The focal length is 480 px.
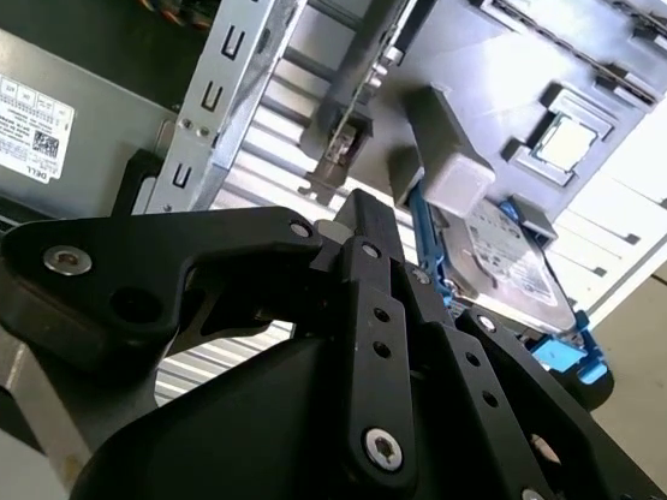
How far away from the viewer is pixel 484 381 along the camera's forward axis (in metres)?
0.087

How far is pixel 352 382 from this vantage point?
0.071m

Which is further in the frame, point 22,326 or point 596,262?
point 596,262

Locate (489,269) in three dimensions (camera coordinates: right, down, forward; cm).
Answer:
(9.4, 1.2, 28.4)

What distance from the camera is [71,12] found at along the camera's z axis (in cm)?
22.7

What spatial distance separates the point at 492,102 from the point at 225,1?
235 millimetres

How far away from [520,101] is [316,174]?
18.0 cm

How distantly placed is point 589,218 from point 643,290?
4.247 ft

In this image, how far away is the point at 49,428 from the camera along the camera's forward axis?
66 mm

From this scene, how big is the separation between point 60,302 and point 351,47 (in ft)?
1.007

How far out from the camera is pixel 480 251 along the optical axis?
29.6cm

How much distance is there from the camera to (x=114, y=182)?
0.720ft

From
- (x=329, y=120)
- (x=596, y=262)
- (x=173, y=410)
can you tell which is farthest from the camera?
(x=596, y=262)

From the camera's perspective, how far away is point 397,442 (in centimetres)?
6.5

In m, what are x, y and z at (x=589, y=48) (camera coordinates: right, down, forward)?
(0.176, -0.139, 0.316)

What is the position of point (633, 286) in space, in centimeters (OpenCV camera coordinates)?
(27.9, 3.4, 43.3)

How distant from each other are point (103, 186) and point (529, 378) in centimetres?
19.8

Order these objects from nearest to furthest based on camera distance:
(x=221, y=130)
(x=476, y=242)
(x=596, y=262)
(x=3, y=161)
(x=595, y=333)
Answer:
(x=221, y=130), (x=3, y=161), (x=476, y=242), (x=596, y=262), (x=595, y=333)

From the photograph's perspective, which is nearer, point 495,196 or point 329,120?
point 329,120

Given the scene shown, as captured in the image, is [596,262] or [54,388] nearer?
[54,388]

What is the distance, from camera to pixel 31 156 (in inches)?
8.43

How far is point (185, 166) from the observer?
197 mm

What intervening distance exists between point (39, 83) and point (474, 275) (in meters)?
0.231
